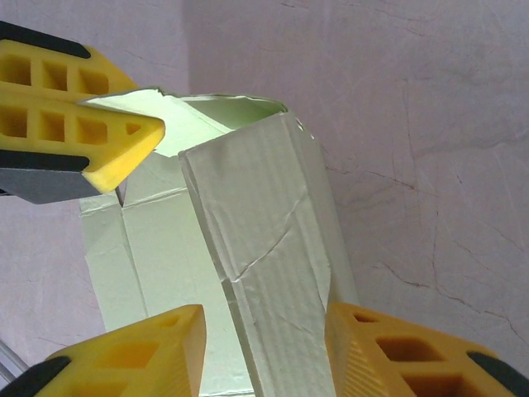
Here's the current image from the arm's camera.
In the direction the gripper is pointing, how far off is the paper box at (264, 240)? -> 0.018 m.
